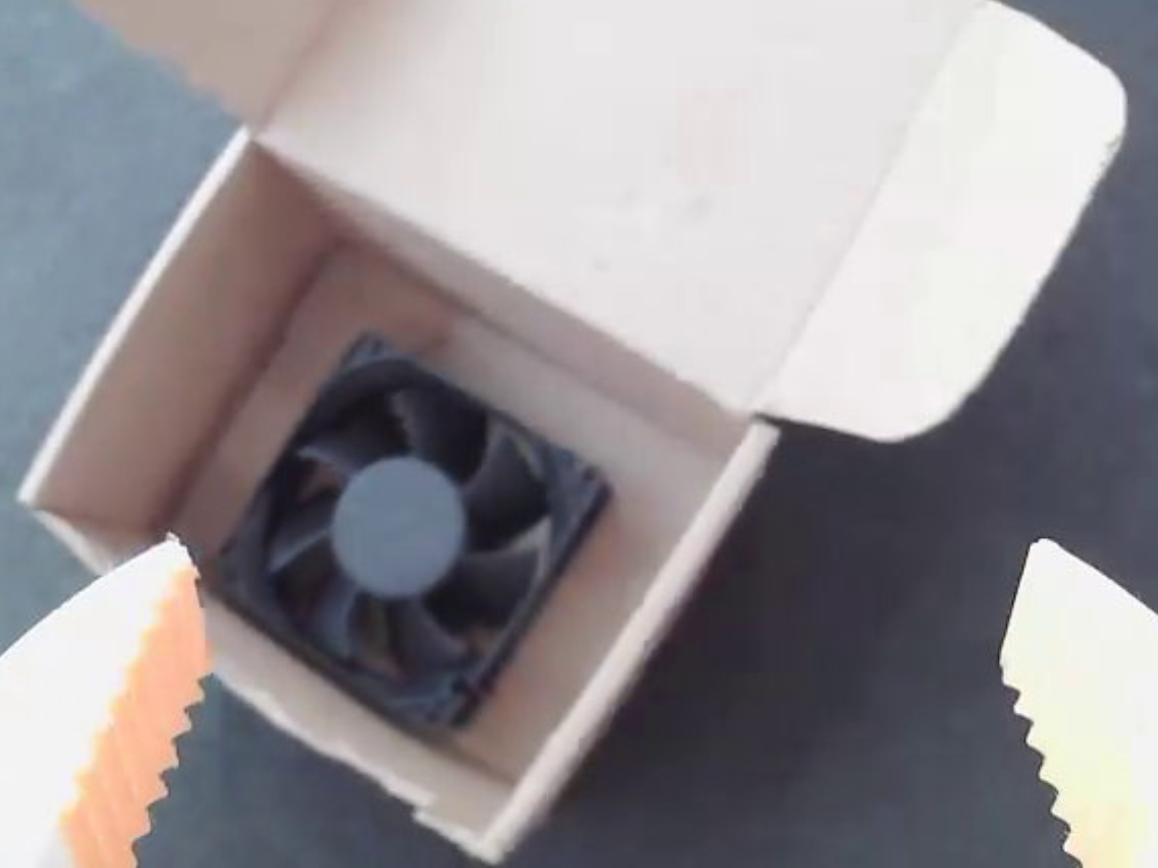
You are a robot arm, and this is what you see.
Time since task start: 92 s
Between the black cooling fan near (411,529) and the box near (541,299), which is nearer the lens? The box.
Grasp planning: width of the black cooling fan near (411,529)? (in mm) Around 94 mm.
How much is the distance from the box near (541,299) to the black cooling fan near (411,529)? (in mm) Around 89 mm.
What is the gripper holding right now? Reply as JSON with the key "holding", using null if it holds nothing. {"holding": null}
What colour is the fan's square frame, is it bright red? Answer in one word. Black
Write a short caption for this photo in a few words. A cooling fan in an open cardboard box
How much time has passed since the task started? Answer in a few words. 92 seconds
